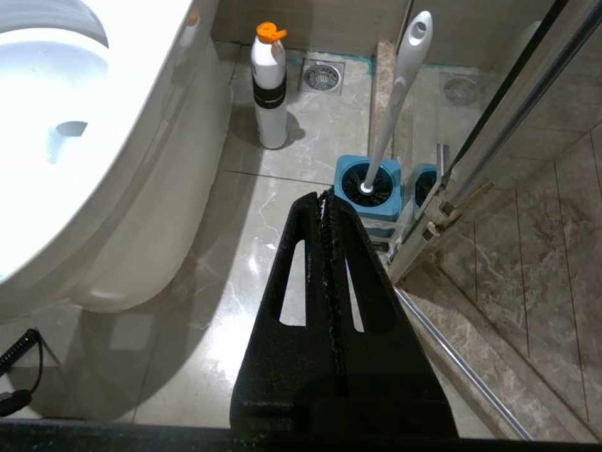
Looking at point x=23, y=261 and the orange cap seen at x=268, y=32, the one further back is the orange cap seen at x=268, y=32.
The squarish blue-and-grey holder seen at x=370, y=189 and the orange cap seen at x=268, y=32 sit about 10.9 in from each other.
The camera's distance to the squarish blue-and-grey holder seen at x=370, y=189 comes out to 24.2 in.
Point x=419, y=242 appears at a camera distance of 20.3 in.
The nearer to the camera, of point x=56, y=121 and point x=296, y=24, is point x=56, y=121.
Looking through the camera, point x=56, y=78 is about 21.2 in away.
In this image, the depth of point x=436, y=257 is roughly 28.1 in.
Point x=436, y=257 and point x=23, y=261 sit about 24.1 in from each other.
